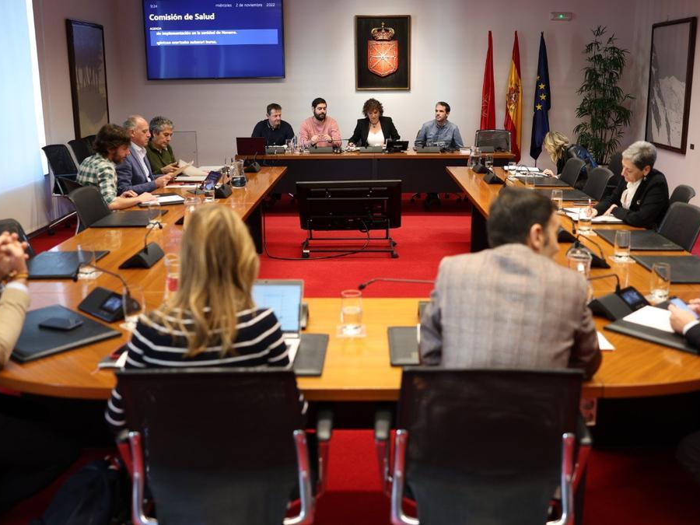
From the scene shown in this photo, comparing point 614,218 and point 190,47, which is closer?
point 614,218

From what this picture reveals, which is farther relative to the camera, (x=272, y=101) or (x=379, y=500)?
(x=272, y=101)

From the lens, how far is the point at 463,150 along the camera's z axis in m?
8.84

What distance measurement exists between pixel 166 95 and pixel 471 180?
549 cm

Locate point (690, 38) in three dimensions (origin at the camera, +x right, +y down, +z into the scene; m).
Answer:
(3.79, -2.49, 8.21)

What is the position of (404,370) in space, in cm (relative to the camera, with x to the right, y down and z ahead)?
(13, 26, 179)

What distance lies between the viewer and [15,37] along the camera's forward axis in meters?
7.27

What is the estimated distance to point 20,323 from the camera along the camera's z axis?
2.38 meters

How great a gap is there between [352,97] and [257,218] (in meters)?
4.17

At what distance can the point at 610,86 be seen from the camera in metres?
9.91

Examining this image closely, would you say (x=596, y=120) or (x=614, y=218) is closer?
(x=614, y=218)

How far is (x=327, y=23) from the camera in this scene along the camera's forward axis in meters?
10.1

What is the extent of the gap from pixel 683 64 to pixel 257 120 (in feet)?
18.0

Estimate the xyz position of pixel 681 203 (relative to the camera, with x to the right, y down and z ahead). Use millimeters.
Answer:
(1846, -329, 4109)

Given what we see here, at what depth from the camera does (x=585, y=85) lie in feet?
32.6

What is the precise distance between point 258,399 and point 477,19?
919cm

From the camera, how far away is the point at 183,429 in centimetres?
188

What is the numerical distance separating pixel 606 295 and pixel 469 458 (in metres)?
1.15

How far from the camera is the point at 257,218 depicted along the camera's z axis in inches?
265

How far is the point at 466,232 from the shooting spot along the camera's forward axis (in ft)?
25.2

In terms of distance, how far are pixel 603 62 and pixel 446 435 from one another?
29.8ft

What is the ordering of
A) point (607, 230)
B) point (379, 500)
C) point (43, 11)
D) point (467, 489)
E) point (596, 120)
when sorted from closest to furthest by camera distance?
point (467, 489), point (379, 500), point (607, 230), point (43, 11), point (596, 120)

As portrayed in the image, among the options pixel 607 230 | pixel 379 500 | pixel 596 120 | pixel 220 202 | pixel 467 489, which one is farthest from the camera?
pixel 596 120
